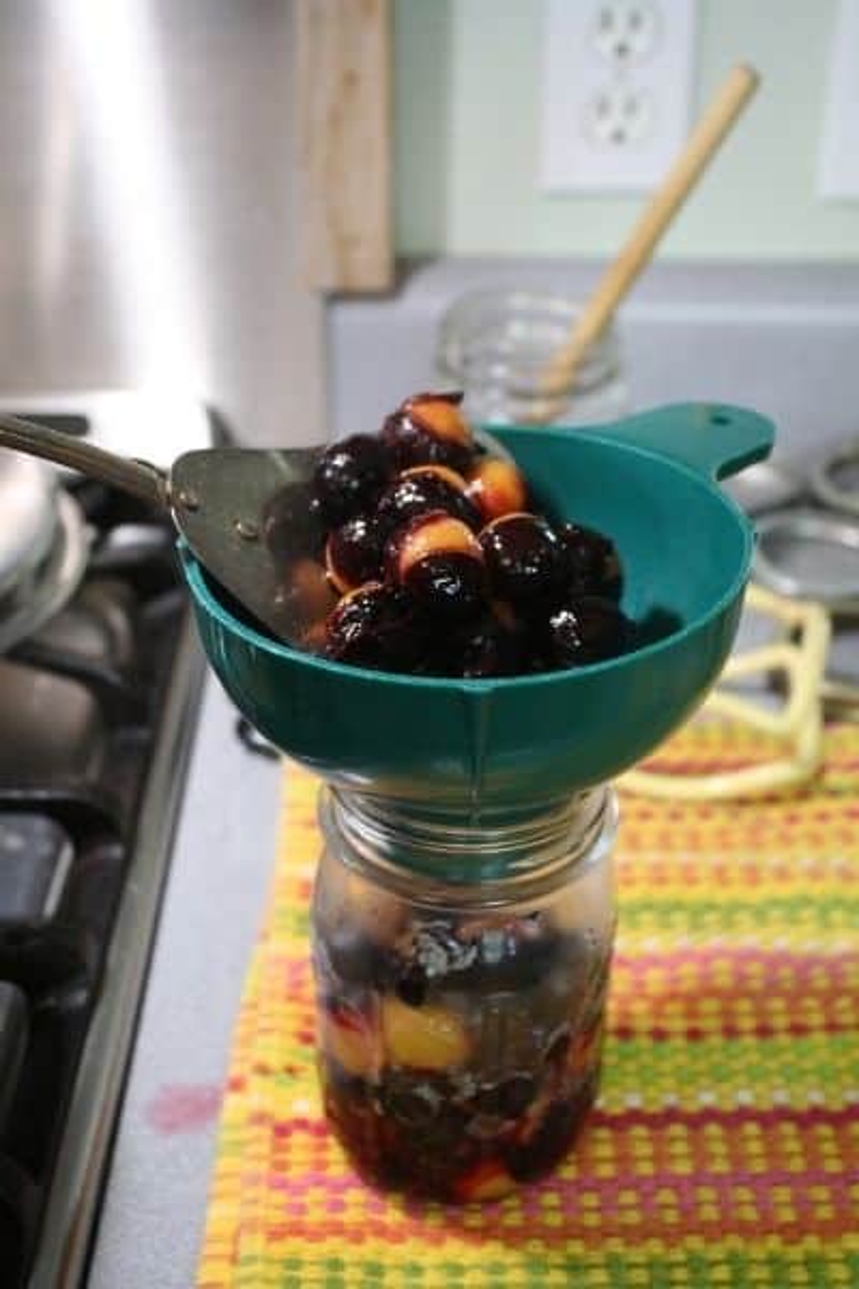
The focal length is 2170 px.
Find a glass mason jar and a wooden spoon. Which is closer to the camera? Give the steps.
Glass mason jar: pixel (462, 991), depth ~ 63.5 cm
Wooden spoon: pixel (645, 237), depth ~ 79.7 cm
Compare the depths: 63.5 < 79.7
Closer: glass mason jar
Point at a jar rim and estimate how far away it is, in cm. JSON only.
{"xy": [469, 847], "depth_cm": 60.4}
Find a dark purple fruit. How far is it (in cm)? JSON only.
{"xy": [439, 568], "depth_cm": 56.6}
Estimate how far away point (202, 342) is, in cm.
96.9
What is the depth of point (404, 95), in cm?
89.8
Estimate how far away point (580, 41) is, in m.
0.875
